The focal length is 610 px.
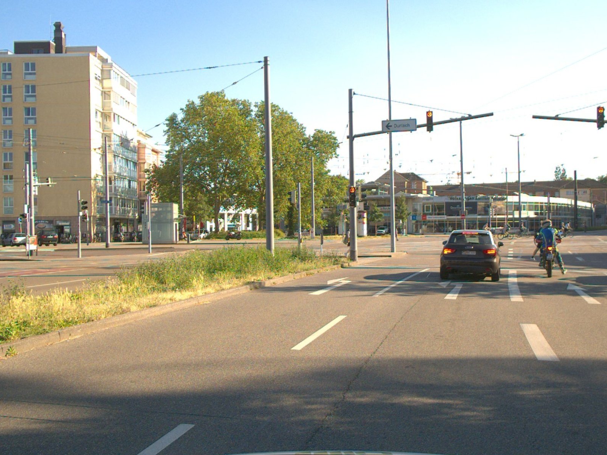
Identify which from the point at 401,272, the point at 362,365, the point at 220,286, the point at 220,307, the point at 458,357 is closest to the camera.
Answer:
the point at 362,365

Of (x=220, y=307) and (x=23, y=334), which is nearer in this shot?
(x=23, y=334)

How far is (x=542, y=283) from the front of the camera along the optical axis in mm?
16666

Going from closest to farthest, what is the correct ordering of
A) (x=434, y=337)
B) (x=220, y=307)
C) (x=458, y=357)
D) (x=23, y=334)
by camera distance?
(x=458, y=357)
(x=23, y=334)
(x=434, y=337)
(x=220, y=307)

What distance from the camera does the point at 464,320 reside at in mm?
10002

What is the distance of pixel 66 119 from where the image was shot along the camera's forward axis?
7779 centimetres

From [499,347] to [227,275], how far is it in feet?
32.9

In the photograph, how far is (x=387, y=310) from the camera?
36.2 ft

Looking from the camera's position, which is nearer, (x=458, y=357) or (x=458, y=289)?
(x=458, y=357)

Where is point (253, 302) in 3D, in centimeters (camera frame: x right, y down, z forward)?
(-97, 141, 1206)

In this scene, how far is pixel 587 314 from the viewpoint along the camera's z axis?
35.0ft

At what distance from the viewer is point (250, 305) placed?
11.7 m

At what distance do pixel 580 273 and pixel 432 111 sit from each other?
9433 mm

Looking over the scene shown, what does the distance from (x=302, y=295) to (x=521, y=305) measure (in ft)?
14.7

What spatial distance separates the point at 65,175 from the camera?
256 ft

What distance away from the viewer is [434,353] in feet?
24.2

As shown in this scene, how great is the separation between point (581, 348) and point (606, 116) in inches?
789

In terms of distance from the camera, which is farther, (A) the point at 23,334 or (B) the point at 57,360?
(A) the point at 23,334

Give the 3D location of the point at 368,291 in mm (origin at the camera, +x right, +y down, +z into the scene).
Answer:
(1511, 1420, 14155)

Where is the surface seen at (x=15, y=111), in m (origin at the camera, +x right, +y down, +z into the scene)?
(-36.38, -13.95, 77.90)

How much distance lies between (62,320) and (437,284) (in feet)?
33.1

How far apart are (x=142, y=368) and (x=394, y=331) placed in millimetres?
3850

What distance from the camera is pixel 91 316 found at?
29.6ft
